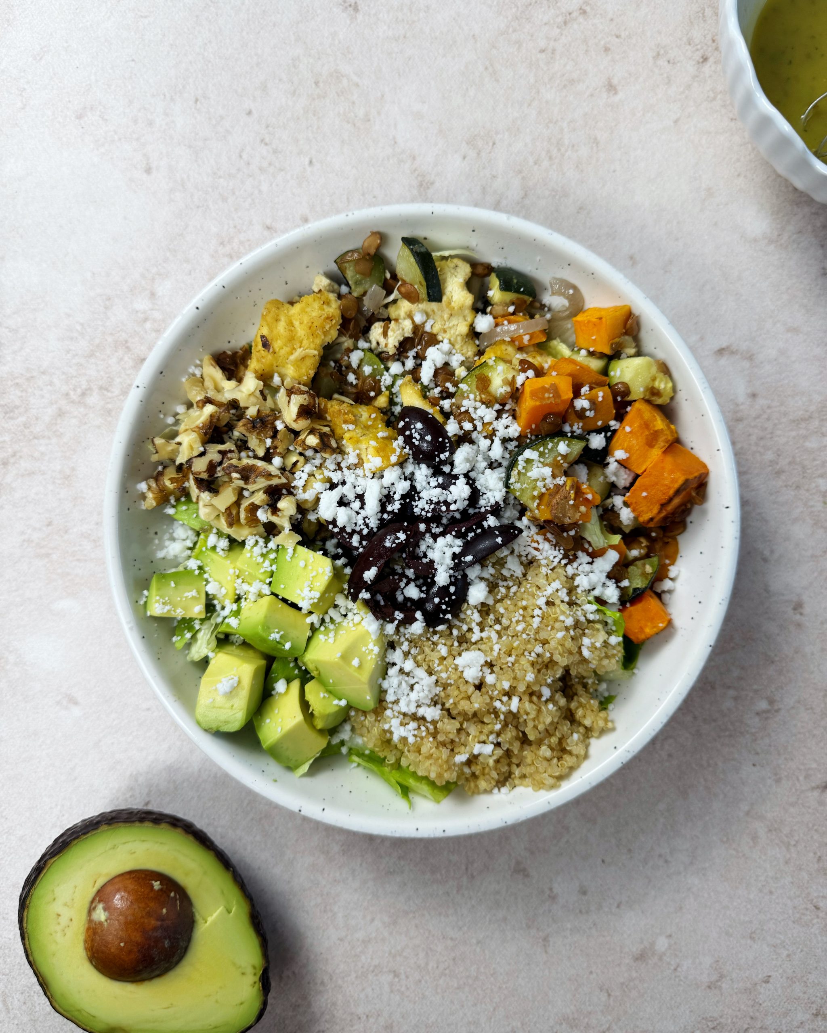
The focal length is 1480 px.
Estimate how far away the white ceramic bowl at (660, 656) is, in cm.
46.7
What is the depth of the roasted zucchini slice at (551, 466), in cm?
45.8
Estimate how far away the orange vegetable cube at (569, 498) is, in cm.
45.7
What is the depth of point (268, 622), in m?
0.465
